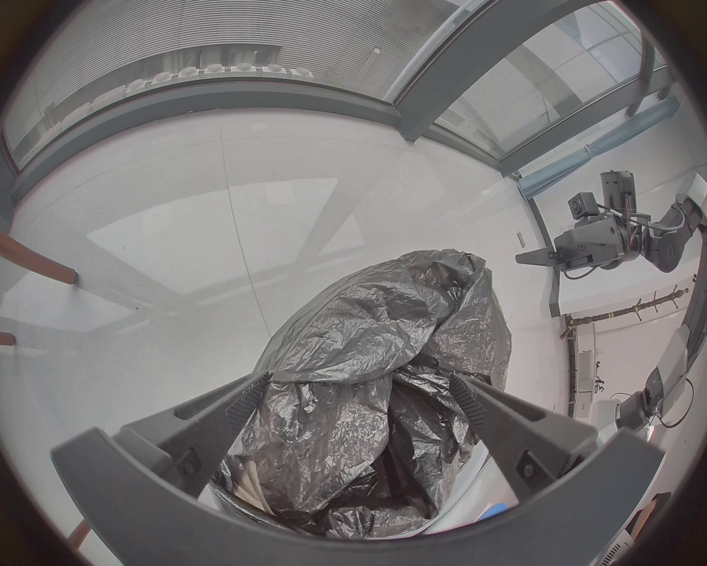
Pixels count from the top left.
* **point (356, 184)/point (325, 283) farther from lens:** point (356, 184)
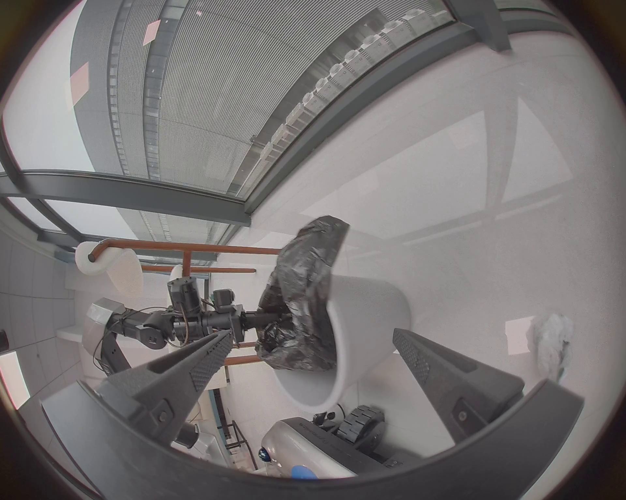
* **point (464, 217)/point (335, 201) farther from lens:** point (335, 201)
